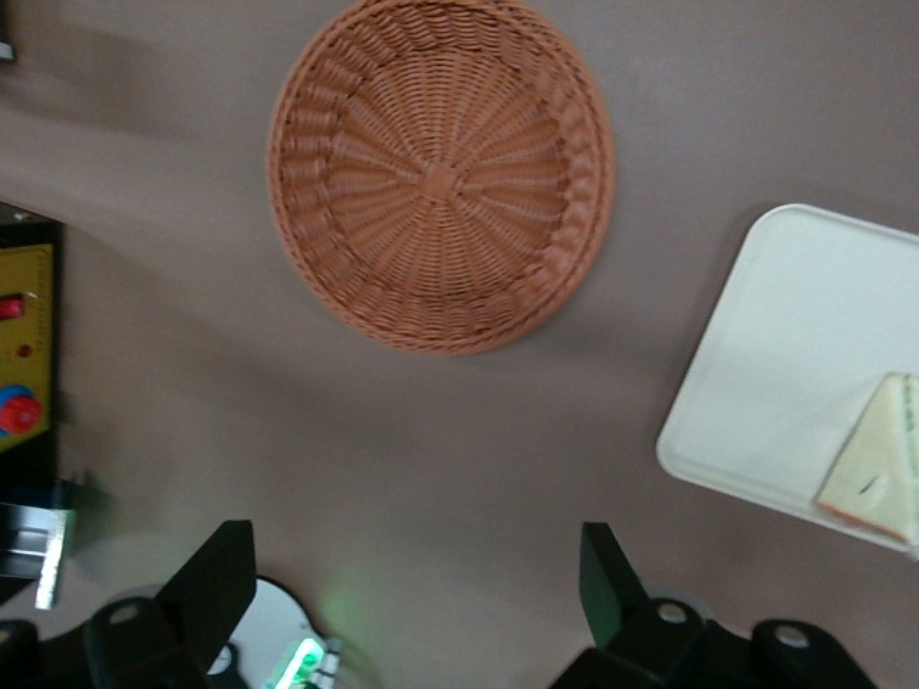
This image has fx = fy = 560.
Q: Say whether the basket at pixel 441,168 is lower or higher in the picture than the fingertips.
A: Higher
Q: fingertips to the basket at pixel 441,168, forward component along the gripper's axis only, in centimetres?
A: 36.0 centimeters
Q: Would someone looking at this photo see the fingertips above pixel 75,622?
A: Yes
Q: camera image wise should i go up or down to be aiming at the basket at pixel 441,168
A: Up
